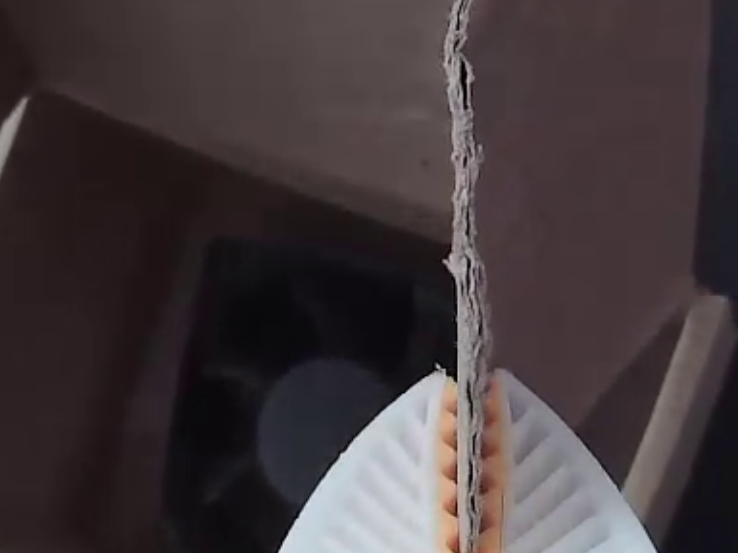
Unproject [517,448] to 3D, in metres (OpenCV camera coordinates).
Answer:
(0.018, 0.021, 0.127)

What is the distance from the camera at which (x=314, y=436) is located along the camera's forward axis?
0.893ft

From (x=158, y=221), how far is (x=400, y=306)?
0.277ft

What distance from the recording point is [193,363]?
0.289 m

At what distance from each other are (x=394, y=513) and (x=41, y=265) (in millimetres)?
180

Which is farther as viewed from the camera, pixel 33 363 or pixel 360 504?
pixel 33 363

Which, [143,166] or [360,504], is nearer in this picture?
[360,504]

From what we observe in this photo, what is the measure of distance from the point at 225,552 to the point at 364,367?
0.066 metres

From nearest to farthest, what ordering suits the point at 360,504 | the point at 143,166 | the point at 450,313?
the point at 360,504 → the point at 450,313 → the point at 143,166

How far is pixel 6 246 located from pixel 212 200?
0.079 meters

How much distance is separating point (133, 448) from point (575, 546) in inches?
8.94

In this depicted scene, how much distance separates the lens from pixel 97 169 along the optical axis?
0.925 feet

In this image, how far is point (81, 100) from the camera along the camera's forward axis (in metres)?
0.262

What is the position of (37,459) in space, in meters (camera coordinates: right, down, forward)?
(-0.098, 0.054, 0.290)

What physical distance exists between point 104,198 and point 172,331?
0.172 ft

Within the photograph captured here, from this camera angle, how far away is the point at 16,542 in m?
0.271

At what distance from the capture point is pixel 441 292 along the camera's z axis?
0.892ft

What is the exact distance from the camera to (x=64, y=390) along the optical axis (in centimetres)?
29.5

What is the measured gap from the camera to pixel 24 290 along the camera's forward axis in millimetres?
270

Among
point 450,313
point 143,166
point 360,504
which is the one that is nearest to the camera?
point 360,504

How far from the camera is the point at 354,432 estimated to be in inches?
10.55

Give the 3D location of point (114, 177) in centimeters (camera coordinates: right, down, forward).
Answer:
(-7.2, -2.7, 28.9)
